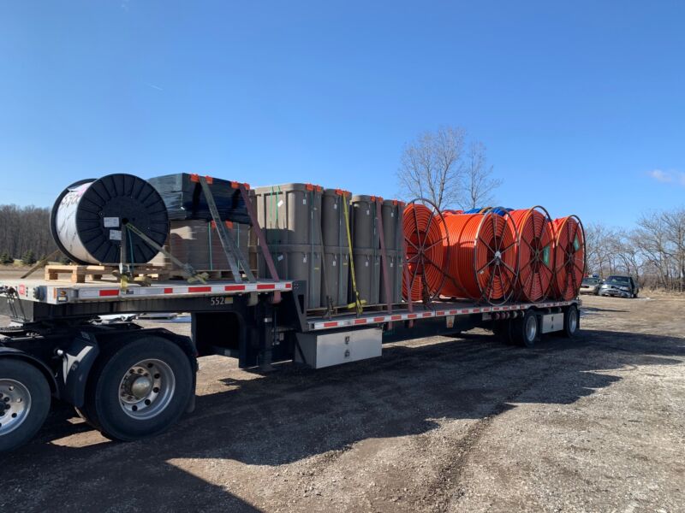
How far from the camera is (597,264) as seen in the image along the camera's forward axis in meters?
66.1

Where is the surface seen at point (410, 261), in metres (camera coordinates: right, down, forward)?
(1.25, 0.09, 9.22)

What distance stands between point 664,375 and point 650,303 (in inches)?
1052

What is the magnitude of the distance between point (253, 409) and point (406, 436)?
1982mm

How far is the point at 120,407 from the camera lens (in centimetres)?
484

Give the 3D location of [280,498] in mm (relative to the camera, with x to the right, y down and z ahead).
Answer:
(-483, 1881, 3898)

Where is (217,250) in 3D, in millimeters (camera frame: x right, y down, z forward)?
(-1508, -78, 6066)

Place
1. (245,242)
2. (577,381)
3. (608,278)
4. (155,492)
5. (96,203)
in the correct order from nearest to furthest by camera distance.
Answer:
(155,492)
(96,203)
(245,242)
(577,381)
(608,278)

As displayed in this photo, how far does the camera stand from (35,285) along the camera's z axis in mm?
4691

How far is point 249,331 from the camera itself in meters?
6.36

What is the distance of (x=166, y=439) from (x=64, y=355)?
130 cm

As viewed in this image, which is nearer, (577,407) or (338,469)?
(338,469)

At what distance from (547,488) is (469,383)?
375 cm

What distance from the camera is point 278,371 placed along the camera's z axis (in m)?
8.34

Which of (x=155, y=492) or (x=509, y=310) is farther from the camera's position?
(x=509, y=310)

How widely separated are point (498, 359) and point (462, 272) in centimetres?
190

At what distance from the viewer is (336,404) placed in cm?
650

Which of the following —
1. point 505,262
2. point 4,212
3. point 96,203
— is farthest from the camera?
point 4,212

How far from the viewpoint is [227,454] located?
4738mm

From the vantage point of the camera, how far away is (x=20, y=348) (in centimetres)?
460

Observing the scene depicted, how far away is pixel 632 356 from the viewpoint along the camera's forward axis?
35.9ft

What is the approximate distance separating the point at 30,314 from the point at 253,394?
120 inches
